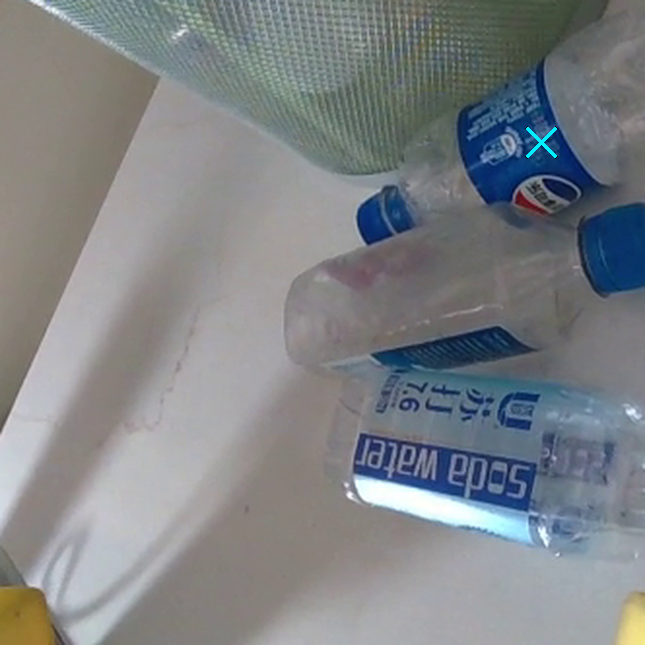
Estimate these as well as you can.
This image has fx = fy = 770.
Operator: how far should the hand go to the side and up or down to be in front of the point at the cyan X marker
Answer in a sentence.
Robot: That's 79 mm right and 15 mm up.
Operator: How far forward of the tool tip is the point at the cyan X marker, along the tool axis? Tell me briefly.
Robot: The point at the cyan X marker: 225 mm.
